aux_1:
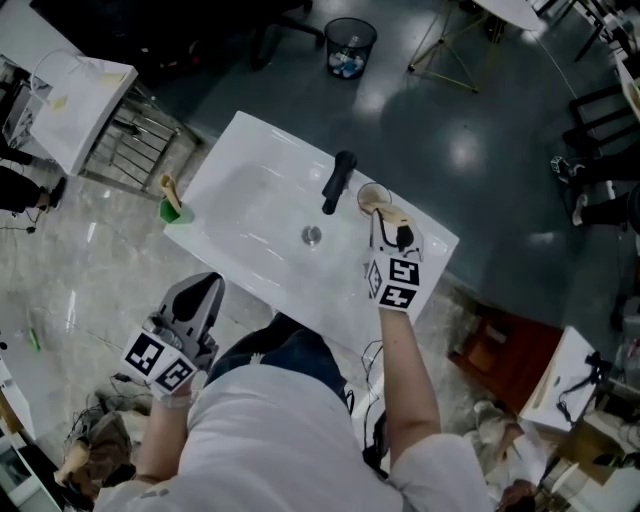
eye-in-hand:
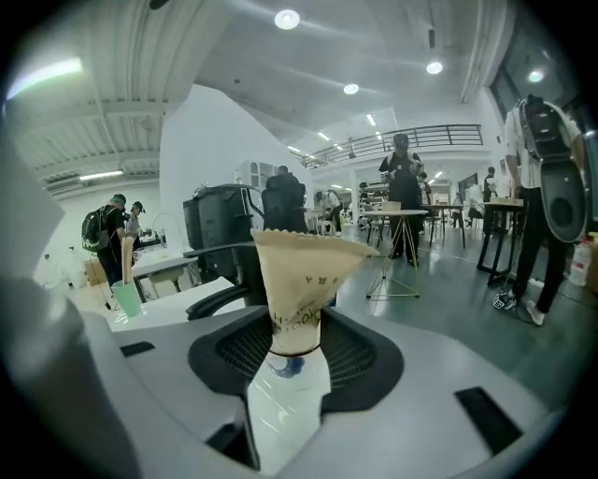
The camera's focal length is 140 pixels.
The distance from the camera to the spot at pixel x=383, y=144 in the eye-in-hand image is 447 centimetres.
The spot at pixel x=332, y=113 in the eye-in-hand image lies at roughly 510 centimetres from the camera.
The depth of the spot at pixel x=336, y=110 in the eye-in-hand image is 488 centimetres.
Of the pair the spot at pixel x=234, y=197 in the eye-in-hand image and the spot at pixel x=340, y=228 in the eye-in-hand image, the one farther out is the spot at pixel x=340, y=228 in the eye-in-hand image.
